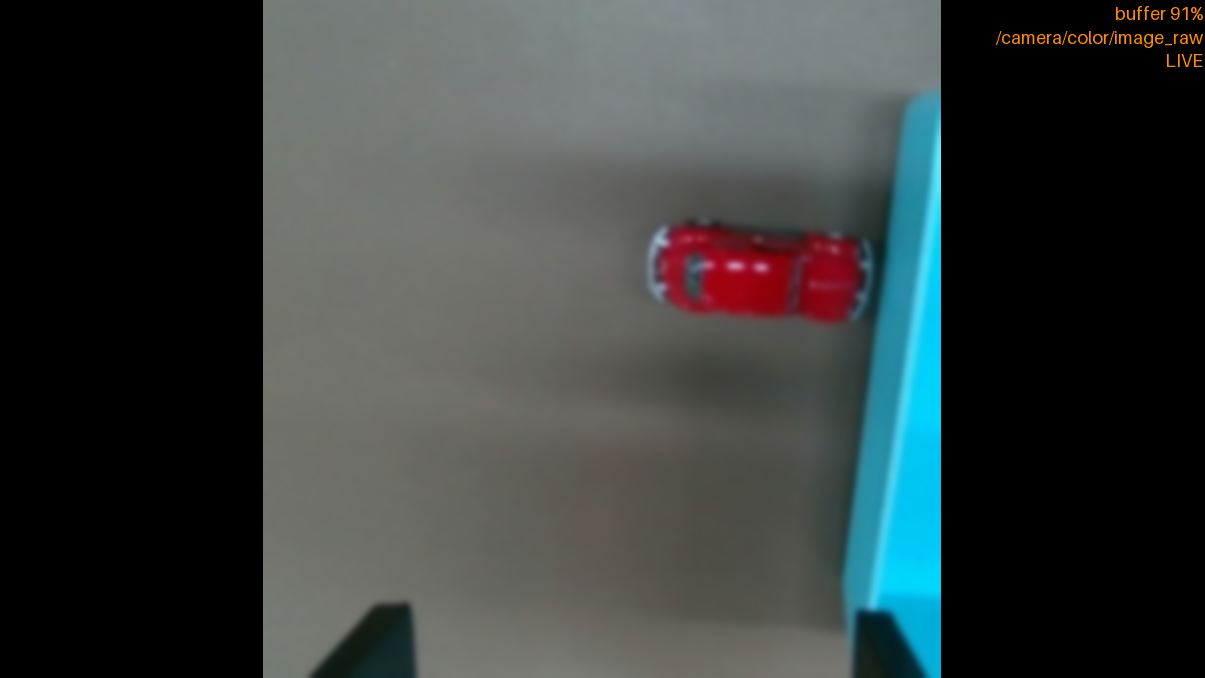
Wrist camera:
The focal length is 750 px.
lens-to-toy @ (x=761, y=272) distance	0.37 m
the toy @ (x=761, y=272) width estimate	0.05 m
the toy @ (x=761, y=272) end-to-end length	0.12 m
